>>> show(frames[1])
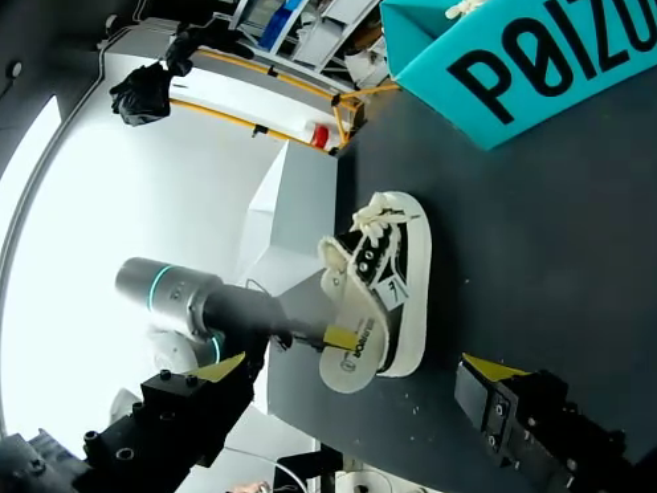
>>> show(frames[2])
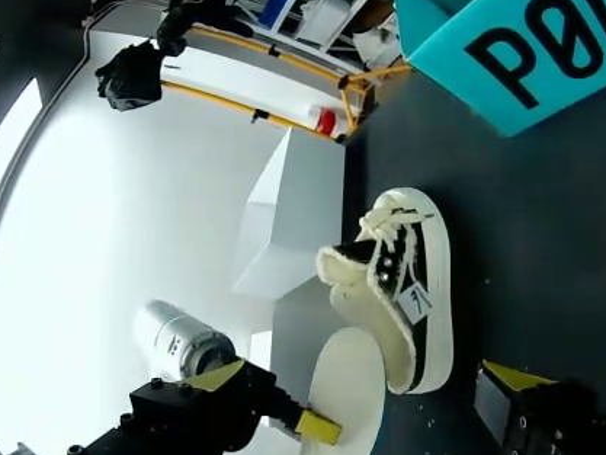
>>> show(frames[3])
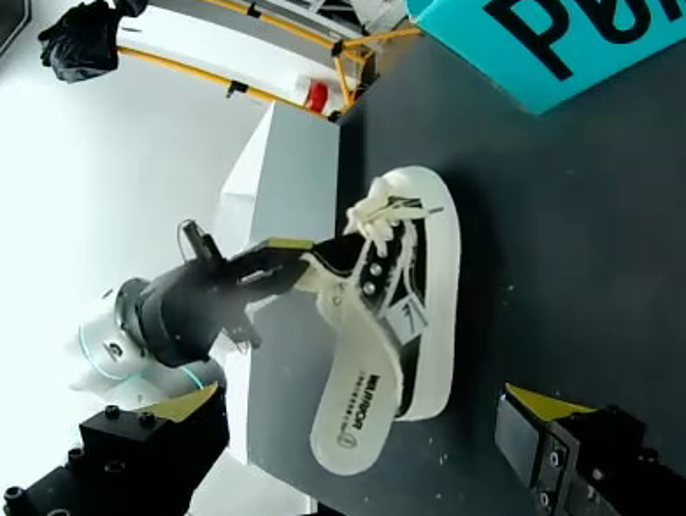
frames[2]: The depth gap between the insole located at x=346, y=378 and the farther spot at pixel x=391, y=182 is 0.218 meters.
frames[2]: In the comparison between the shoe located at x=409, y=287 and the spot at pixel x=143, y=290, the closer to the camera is the shoe located at x=409, y=287.
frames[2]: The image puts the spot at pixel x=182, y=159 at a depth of 1.936 meters.
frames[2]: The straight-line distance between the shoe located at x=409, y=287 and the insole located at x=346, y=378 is 0.113 meters.
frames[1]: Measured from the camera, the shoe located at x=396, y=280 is 0.318 meters away.
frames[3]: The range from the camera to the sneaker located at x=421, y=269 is 0.325 meters.
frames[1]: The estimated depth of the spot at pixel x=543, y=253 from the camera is 0.206 meters.
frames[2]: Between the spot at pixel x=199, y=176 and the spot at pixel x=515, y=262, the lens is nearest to the spot at pixel x=515, y=262.
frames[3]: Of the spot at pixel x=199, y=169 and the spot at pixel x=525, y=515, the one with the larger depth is the spot at pixel x=199, y=169.
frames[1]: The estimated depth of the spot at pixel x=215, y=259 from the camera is 1.774 meters.
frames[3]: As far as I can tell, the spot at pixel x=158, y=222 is 1.722 meters from the camera.
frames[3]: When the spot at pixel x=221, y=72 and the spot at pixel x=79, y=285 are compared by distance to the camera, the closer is the spot at pixel x=79, y=285.
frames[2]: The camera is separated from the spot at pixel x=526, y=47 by 0.173 meters.
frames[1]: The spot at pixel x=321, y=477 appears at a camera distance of 1.369 meters.
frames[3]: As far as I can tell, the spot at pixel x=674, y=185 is 0.175 meters from the camera.
